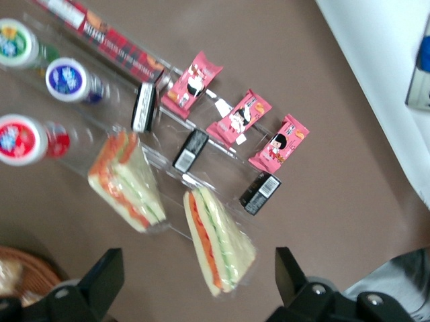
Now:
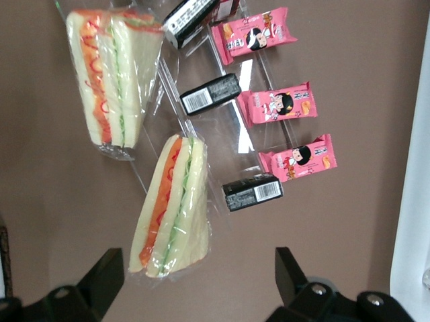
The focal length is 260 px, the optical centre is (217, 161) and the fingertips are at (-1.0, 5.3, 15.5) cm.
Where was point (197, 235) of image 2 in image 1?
[240, 248]
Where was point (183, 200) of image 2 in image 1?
[217, 233]
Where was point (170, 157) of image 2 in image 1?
[192, 209]
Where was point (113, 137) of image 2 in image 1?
[150, 221]
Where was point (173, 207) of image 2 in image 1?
[214, 241]
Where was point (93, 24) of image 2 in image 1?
[102, 173]
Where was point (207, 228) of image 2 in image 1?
[245, 238]
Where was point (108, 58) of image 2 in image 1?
[122, 185]
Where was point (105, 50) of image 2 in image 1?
[119, 186]
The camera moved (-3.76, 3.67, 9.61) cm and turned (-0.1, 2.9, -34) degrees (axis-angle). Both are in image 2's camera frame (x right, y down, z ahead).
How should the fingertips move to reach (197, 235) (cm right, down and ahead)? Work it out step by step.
Same point in image 1: (240, 248)
Lens distortion: small
Corrected for the turn = (240, 248) rotated by (0.1, -2.9, 34) degrees = (175, 242)
Shift in x = 175 - 197 = -22 px
Pixels from centre = 175 - 217 = -42 px
Depth = (focal length · move right - pixels from centre · move ahead) / shift = (260 · (-3.76) - (-42) · 9.61) / (-22) = (-977.6 - (-403.62)) / (-22) = -573.98 / (-22) = 26.1 cm
Right of the camera = (x - centre x) · depth / focal length = (197 - 217) · 26.1 / 260 = -2.0 cm
Down from the camera = (y - centre y) · depth / focal length = (235 - 161) · 26.1 / 260 = 7.4 cm
Offset = (right, down, depth) - fingertips = (-2.0, 7.4, 26.1) - (-1.0, 5.3, 15.5) = (-1.0, 2.1, 10.6) cm
Between the fingers? no
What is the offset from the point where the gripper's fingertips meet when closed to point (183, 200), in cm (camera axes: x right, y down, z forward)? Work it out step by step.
Same point in image 1: (217, 233)
Lens distortion: small
Corrected for the turn = (217, 233) rotated by (0.1, -2.9, 34) degrees = (164, 217)
Shift in x = 164 - 183 = -19 px
Pixels from centre = 164 - 217 = -53 px
Depth = (focal length · move right - pixels from centre · move ahead) / shift = (260 · (-3.76) - (-53) · 9.61) / (-19) = (-977.6 - (-509.33)) / (-19) = -468.27 / (-19) = 24.6 cm
Right of the camera = (x - centre x) · depth / focal length = (183 - 217) · 24.6 / 260 = -3.2 cm
Down from the camera = (y - centre y) · depth / focal length = (200 - 161) · 24.6 / 260 = 3.7 cm
Offset = (right, down, depth) - fingertips = (-3.2, 3.7, 24.6) - (-1.0, 5.3, 15.5) = (-2.2, -1.6, 9.1) cm
Between the fingers? no
